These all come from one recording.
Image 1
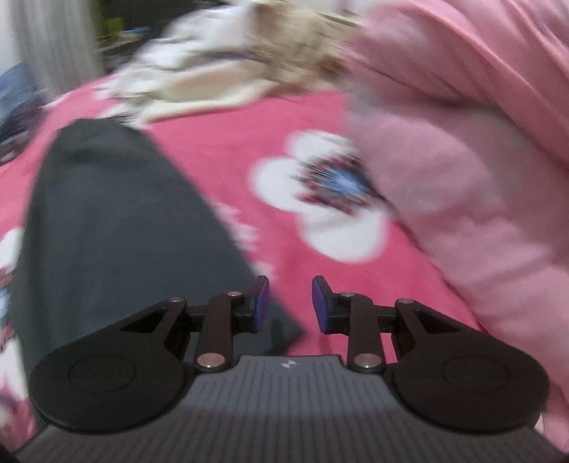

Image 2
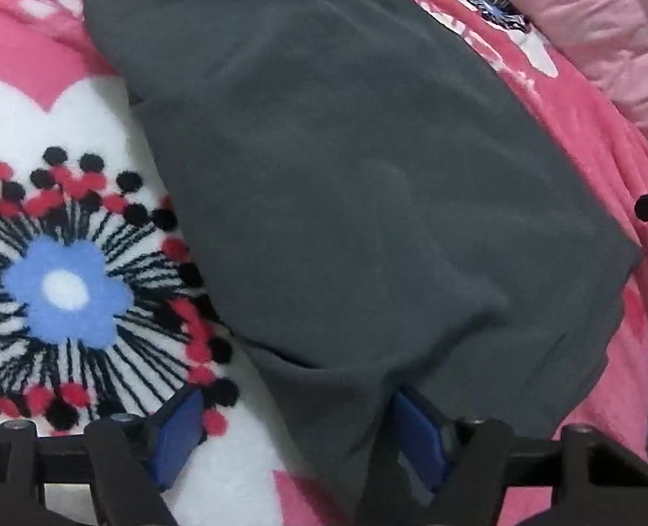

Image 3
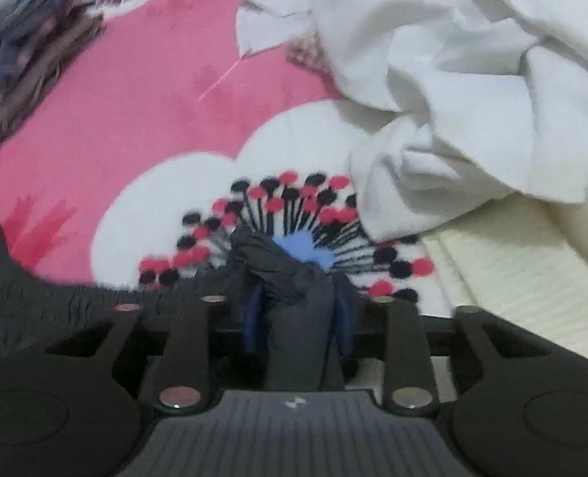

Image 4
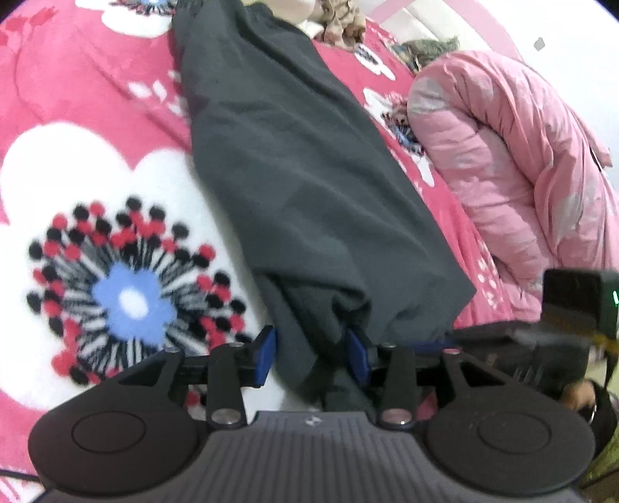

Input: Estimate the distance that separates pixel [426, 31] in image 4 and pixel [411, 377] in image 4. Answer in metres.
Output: 1.611 meters
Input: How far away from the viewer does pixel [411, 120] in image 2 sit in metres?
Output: 0.235 meters
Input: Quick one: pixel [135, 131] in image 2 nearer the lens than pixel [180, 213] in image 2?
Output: no
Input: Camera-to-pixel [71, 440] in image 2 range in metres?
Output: 0.087 meters
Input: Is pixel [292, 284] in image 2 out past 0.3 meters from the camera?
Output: no
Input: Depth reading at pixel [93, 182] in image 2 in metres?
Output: 0.180 meters
